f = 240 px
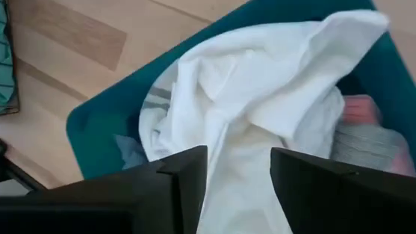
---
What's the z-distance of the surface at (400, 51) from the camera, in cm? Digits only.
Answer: 18.8
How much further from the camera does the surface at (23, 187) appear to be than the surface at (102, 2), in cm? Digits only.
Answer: 6.5
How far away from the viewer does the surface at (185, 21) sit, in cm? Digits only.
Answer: 25.3
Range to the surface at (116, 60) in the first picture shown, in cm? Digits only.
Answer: 28.7
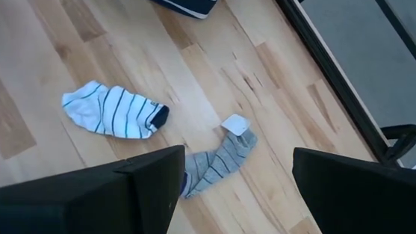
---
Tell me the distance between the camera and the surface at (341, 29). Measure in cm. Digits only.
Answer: 148.4
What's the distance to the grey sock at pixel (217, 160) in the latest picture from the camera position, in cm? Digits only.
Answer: 39.3
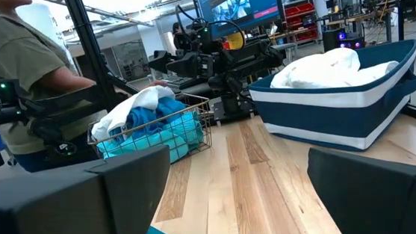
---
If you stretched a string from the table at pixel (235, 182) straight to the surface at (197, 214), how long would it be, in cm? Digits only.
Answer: 9.7
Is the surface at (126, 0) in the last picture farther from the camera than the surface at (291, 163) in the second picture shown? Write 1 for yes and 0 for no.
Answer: 1
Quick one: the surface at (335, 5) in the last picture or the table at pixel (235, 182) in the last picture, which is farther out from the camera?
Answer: surface at (335, 5) in the last picture
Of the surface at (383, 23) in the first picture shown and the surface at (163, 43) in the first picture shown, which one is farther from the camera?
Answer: surface at (163, 43) in the first picture shown
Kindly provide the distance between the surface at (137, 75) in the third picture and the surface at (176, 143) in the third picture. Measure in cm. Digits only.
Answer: 450.3
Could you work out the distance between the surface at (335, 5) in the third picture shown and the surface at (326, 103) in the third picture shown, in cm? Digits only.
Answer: 508.4
